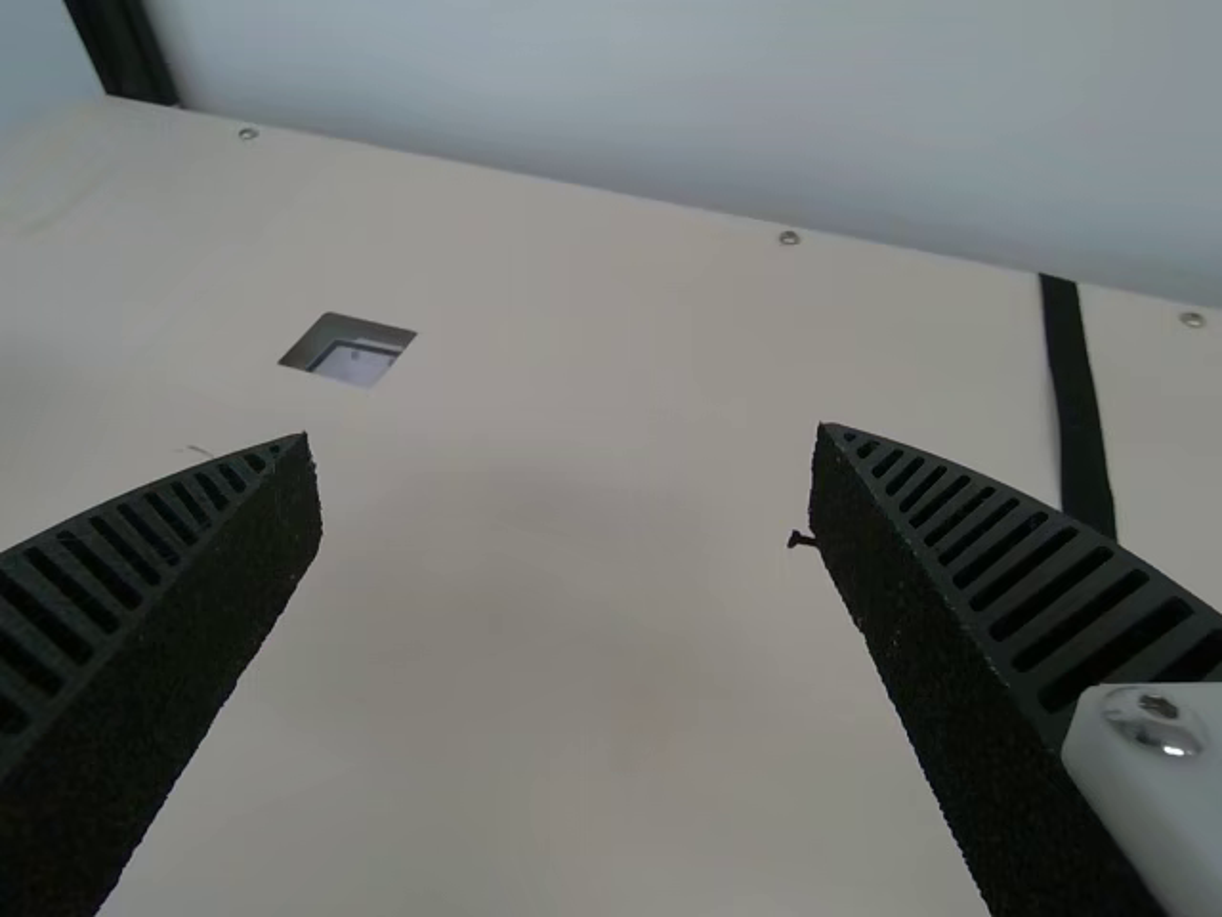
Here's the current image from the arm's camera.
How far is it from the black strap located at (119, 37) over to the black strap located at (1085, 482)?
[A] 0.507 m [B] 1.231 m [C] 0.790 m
C
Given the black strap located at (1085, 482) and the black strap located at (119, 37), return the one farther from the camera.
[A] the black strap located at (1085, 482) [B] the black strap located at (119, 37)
B
